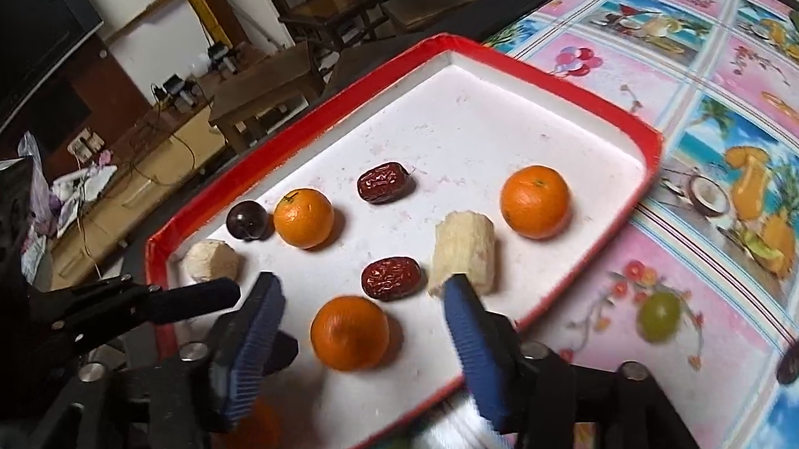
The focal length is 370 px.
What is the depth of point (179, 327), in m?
0.212
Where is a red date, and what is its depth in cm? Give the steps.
Position in the image: (390, 278)
Opposite edges: (388, 257), (398, 300)
Apparent size = √((398 - 388)² + (300 - 257)²) = 44 px
True size ≈ 2.3 cm
Distance from the camera = focal length × true size / apparent size = 370 × 2.3 / 44 = 19.3 cm
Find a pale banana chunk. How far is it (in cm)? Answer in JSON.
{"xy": [463, 258], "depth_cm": 15.5}
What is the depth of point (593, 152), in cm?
19.5
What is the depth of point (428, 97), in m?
0.283
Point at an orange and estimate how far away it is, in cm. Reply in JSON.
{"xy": [349, 333], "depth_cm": 14.9}
